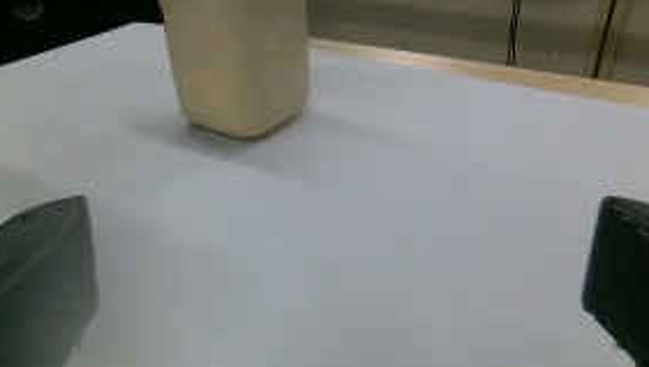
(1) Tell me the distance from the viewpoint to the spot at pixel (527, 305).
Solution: 218 millimetres.
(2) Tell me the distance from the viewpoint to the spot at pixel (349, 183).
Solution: 304 millimetres.
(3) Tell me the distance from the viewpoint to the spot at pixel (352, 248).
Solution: 253 millimetres.
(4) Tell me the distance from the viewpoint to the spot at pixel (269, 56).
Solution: 330 millimetres.
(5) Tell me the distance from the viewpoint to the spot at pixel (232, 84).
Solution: 326 millimetres.
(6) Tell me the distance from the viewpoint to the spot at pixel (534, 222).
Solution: 266 millimetres.
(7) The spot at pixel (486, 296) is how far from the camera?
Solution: 223 millimetres.
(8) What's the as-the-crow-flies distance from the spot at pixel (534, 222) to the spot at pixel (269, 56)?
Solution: 190 millimetres.
